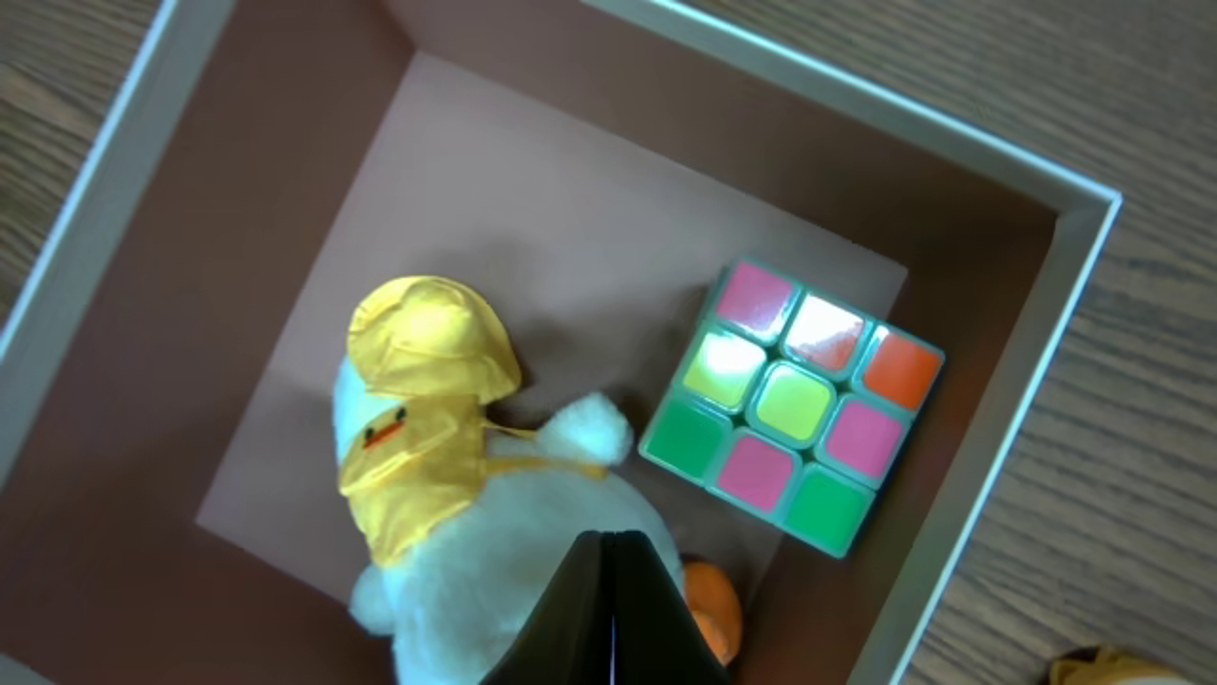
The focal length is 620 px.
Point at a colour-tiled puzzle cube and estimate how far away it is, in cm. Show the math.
Location: (805, 377)
Edge pixels: (687, 353), (895, 456)
Size in pixels = sqrt((895 - 687)^2 + (456 - 353)^2) = 232 px
Physical size: about 5.5 cm
Depth = focal length * physical size / size in pixels = 620 * 5.5 / 232 = 14.7 cm
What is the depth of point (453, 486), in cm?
15.3
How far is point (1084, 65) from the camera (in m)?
0.202
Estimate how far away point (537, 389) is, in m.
0.213
